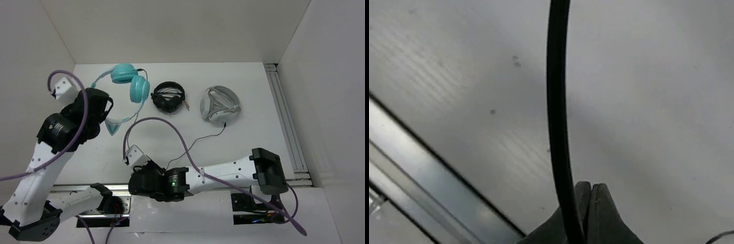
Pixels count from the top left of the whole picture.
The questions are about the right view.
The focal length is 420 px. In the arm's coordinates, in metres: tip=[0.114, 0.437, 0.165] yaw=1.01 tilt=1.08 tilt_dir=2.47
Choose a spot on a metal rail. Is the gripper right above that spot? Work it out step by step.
Metal rail: at (384, 175)
Spot straight below the gripper: (555, 206)
Offset right in the image ≈ -0.111 m
Offset up in the image ≈ 0.017 m
Image right, in the arm's axes = (cos(yaw), sin(yaw)) = (cos(1.01), sin(1.01)) = (0.532, 0.847)
Image up, in the arm's axes = (-sin(yaw), cos(yaw)) = (-0.847, 0.532)
Move = offset right × image right + offset up × image up = -0.111 × (0.532, 0.847) + 0.017 × (-0.847, 0.532) = (-0.073, -0.085) m
Goal = tip + move = (0.114, 0.437) + (-0.073, -0.085) = (0.041, 0.352) m
Length of the move = √((-0.073)² + (-0.085)²) = 0.112 m
Lined up (within 0.02 m)? 0.112 ≥ 0.02, so no
